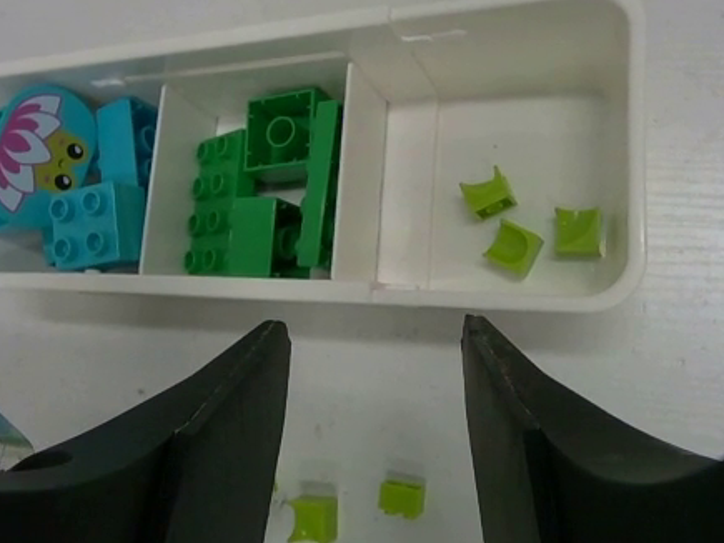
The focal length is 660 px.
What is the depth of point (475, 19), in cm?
21.3
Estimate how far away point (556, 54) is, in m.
0.228
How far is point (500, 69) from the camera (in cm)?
24.2
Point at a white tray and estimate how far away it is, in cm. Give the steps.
Location: (521, 84)
Opposite edges: (296, 20), (296, 298)
Size in the image = 298 - 20 = 278 px
Real size ≈ 9.7 cm
Depth = focal length · real size / size in the image = 660 · 9.7 / 278 = 23.0 cm
